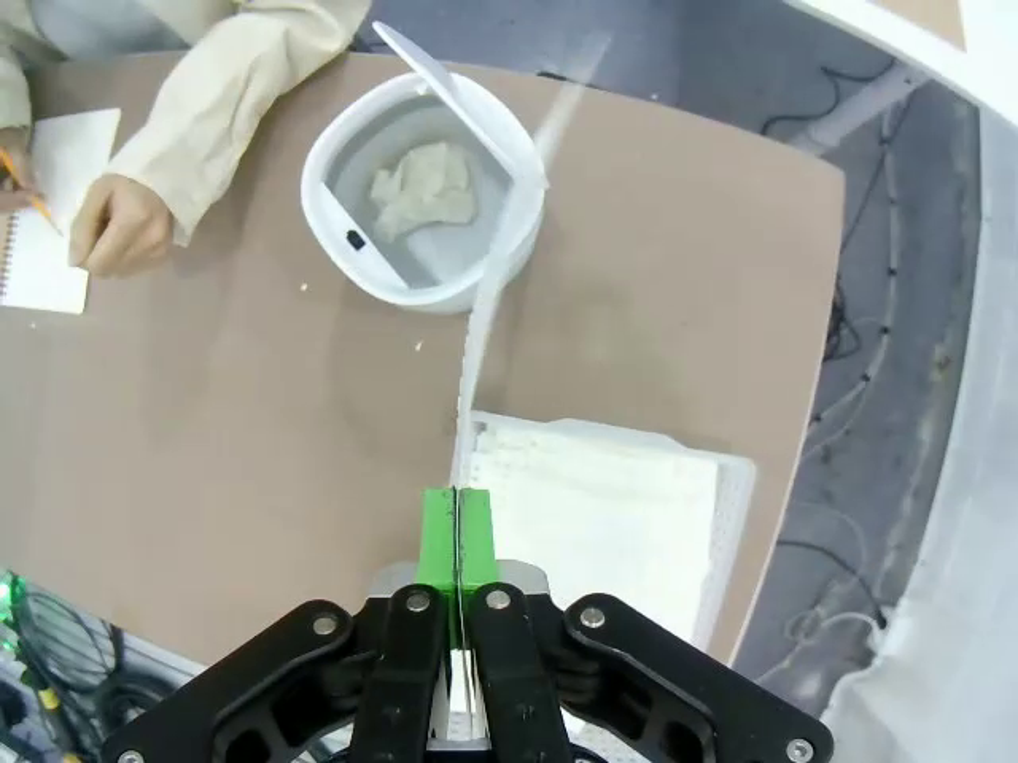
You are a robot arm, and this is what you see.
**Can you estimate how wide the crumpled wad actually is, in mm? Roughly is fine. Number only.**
79

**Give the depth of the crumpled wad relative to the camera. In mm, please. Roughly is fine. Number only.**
407

